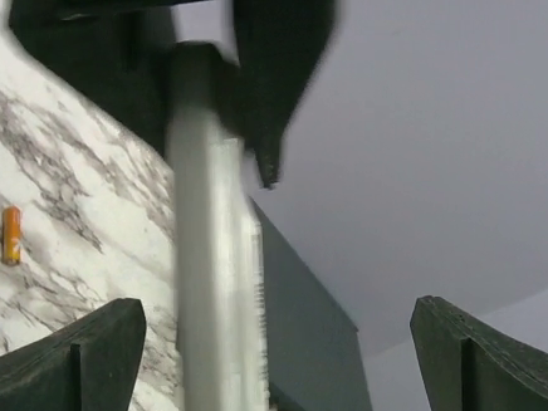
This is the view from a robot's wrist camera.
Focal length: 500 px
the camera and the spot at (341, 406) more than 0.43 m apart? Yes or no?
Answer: Yes.
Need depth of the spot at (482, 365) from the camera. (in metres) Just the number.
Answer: 0.091
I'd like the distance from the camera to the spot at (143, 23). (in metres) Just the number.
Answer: 0.126
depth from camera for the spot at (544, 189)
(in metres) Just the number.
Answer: 0.750
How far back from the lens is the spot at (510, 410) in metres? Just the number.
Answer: 0.078
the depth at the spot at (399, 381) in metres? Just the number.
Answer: 0.867
